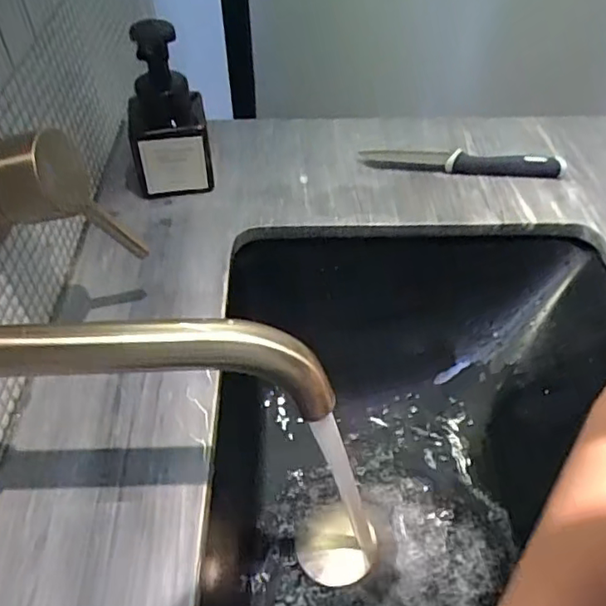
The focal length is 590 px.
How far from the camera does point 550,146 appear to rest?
24.89 inches

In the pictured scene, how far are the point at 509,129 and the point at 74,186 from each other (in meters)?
0.496

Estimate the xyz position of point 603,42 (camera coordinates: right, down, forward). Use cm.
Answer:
(49.1, -42.4, 96.4)

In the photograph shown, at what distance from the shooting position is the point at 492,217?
52.7 centimetres

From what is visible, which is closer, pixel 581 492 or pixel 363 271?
pixel 581 492

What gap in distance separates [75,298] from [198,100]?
20.8 centimetres

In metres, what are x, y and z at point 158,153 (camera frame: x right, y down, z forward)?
(-0.122, -0.126, 0.502)

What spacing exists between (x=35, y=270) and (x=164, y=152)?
0.151m

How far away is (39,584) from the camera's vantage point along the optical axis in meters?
0.315

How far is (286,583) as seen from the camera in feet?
1.501

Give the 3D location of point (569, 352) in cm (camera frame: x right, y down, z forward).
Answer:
(22.8, 4.2, 50.7)

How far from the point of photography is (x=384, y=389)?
21.63 inches

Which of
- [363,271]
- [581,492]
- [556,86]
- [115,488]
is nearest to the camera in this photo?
[581,492]

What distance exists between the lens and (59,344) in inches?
10.04

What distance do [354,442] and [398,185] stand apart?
0.244m

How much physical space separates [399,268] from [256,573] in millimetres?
283

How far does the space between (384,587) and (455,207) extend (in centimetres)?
32.4

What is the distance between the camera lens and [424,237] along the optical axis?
1.733ft

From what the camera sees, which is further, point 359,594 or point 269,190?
point 269,190

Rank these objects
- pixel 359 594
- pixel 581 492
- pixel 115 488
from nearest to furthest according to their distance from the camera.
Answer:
pixel 581 492
pixel 115 488
pixel 359 594

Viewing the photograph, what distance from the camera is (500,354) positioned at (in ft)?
1.752

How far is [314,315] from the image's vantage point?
552 mm
